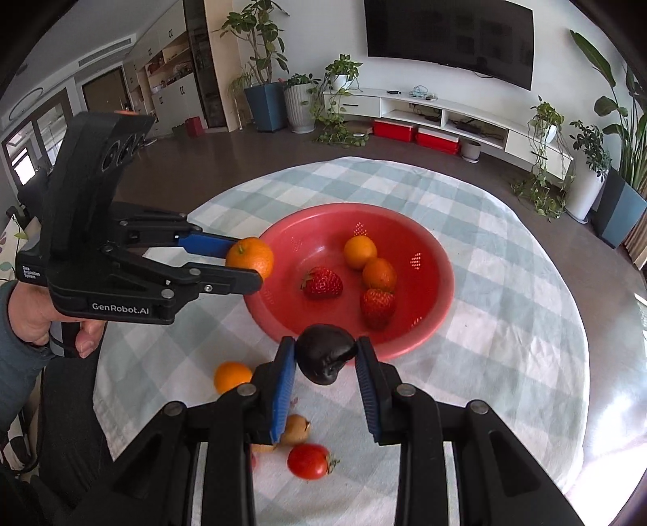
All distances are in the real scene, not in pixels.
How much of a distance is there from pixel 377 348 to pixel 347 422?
76 mm

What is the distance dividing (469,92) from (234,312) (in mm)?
2210

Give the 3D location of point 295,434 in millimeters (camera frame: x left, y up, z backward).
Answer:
(22, -117, -162)

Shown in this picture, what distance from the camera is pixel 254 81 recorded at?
194.9cm

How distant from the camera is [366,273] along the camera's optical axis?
24.9 cm

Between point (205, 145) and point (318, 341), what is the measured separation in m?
3.063

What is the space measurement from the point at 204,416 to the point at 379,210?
26.6 cm

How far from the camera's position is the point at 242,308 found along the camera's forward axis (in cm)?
26.9

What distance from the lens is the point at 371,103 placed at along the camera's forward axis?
5.067 feet

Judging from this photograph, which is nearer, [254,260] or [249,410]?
[249,410]

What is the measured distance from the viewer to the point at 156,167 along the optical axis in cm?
221.8

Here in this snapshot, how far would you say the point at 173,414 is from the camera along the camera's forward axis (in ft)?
0.202

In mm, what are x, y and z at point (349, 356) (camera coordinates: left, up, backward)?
(-11, -35, -111)

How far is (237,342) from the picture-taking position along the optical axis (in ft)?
0.792

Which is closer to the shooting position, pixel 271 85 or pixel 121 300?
pixel 121 300

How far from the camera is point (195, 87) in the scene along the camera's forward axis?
2189 mm
